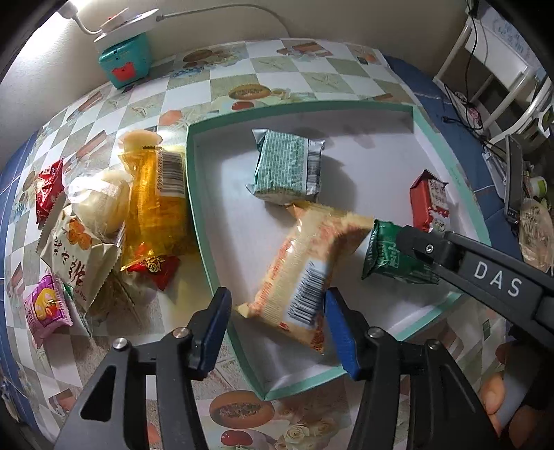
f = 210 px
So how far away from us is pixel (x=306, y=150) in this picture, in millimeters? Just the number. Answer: 164
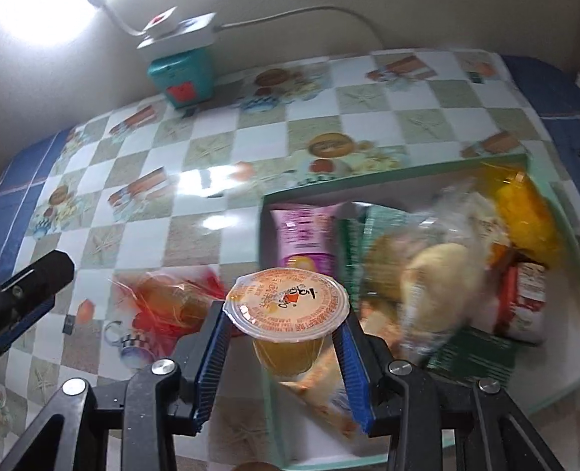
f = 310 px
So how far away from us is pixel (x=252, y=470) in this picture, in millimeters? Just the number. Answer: 193
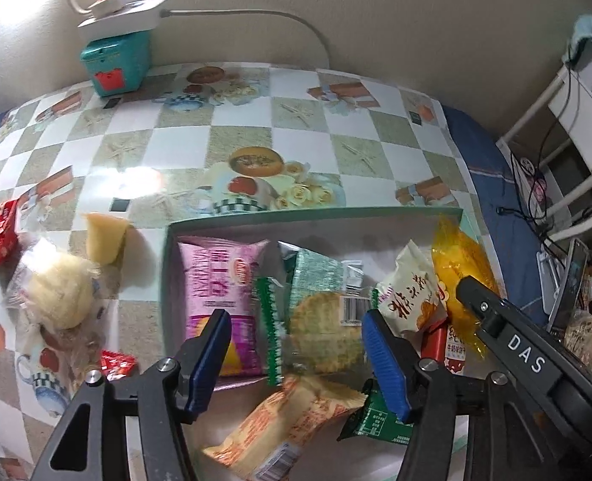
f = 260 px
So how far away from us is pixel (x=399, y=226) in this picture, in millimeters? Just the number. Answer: 241
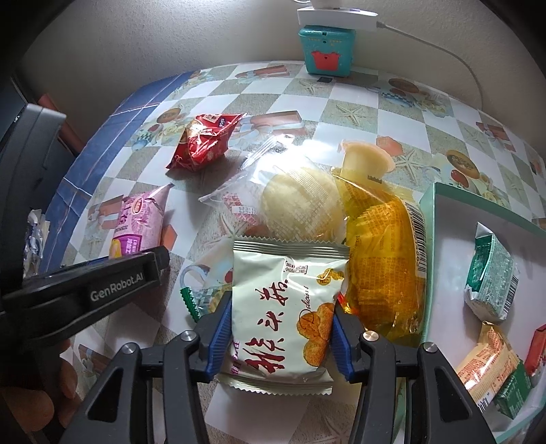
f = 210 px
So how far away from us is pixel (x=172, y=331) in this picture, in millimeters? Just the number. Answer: 146
